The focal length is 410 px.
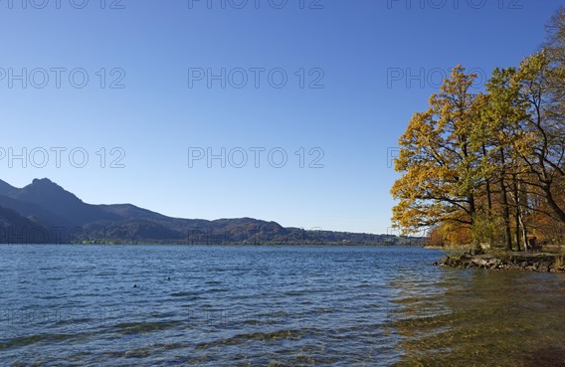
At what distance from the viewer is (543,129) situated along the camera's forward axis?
28.3m

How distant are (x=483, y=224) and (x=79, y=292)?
99.4ft

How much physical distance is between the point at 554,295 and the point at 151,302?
19.5 meters

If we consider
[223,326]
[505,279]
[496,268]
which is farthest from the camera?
[496,268]

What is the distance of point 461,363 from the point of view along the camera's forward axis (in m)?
9.72

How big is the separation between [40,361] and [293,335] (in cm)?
714

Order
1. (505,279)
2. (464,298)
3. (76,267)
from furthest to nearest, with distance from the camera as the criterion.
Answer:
(76,267), (505,279), (464,298)

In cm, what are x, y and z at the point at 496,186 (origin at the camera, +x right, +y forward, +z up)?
(2023, 3835, -28)

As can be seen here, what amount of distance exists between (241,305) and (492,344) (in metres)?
11.6

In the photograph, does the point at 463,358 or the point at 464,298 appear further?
the point at 464,298

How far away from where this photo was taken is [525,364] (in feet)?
30.9

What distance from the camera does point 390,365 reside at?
9.82 meters

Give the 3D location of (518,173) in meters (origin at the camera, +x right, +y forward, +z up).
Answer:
(16.01, 27.53, 0.68)

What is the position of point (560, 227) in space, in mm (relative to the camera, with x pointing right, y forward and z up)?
(30021, 43883, -4722)

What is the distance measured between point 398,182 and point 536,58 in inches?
590

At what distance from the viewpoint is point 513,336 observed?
39.0 ft

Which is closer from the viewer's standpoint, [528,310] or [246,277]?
[528,310]

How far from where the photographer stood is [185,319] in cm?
1628

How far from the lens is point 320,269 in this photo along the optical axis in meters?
48.3

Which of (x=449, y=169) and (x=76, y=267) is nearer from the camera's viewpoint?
(x=449, y=169)

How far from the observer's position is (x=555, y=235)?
46.4 metres

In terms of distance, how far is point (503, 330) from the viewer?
12.7 metres

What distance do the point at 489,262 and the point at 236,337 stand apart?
28060 mm
